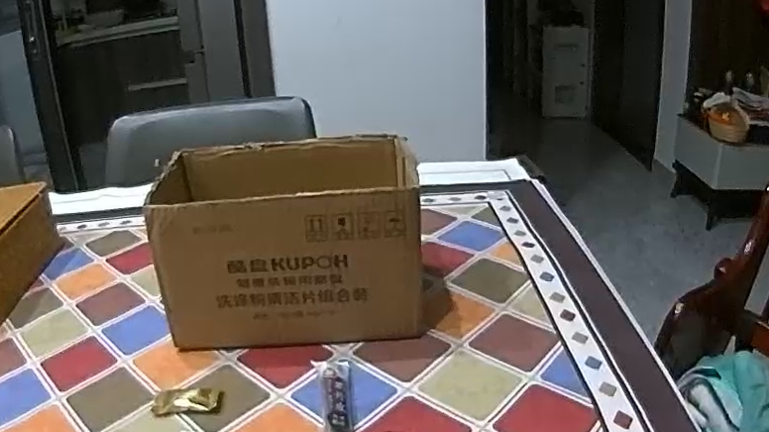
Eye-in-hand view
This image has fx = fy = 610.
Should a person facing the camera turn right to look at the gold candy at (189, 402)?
Yes
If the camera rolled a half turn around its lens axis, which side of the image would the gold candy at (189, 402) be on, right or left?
Right
